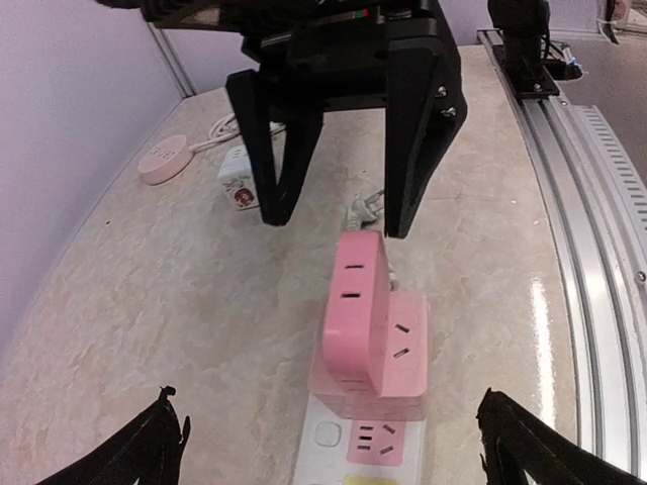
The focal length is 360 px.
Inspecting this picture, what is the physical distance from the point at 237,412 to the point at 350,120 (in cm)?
40.1

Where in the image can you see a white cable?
(364, 208)

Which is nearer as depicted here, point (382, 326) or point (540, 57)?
point (382, 326)

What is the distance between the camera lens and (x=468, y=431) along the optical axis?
0.666ft

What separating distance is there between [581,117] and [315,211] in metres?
0.367

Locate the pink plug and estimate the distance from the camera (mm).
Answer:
(370, 323), 121 mm

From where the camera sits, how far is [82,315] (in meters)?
0.394

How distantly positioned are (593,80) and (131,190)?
2.605 feet

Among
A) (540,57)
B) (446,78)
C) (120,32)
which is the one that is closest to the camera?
(446,78)

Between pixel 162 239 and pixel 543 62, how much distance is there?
0.621 m

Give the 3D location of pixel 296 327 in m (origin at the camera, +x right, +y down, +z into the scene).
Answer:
(-0.024, 0.072, 0.298)

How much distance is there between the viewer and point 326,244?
1.147 ft

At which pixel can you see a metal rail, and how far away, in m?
(596, 263), 0.244 m

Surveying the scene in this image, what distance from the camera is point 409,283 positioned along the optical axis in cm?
29.3

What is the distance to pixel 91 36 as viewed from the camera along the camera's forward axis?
21.97 inches

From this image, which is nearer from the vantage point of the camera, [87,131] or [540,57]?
[540,57]

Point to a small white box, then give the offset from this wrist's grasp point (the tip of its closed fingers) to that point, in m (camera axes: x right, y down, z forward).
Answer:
[238,182], offset (-0.098, -0.119, 0.295)

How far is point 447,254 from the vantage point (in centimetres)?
30.1

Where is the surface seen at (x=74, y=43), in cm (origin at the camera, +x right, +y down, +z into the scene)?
(-50.7, -40.4, 52.0)

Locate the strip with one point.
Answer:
(330, 445)

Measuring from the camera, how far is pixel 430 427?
0.213 metres

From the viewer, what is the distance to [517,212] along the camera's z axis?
30.5 centimetres
